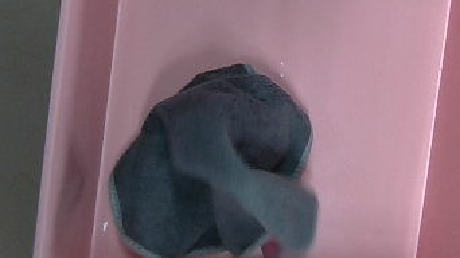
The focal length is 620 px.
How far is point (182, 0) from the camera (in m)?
0.410
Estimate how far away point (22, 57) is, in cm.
40.1
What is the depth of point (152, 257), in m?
0.403
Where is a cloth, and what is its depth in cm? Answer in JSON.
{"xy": [198, 155], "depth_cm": 33.6}
